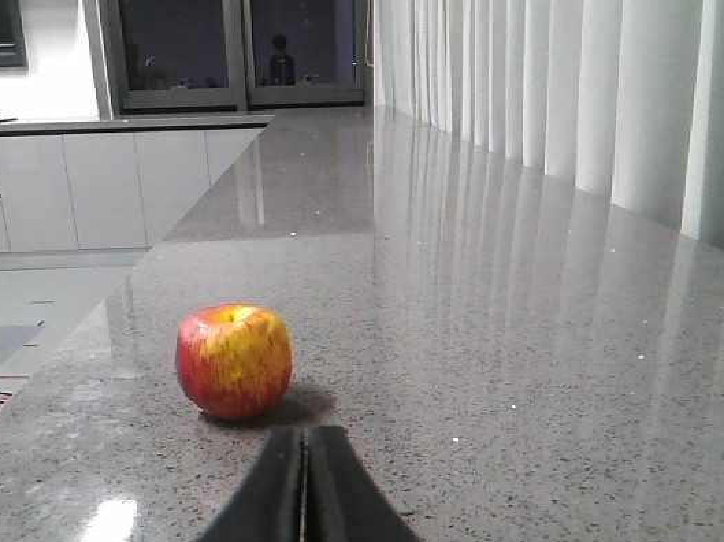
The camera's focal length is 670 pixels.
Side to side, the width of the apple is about 0.07 meters.
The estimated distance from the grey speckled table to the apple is 0.18 meters.
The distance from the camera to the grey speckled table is 0.41 meters.
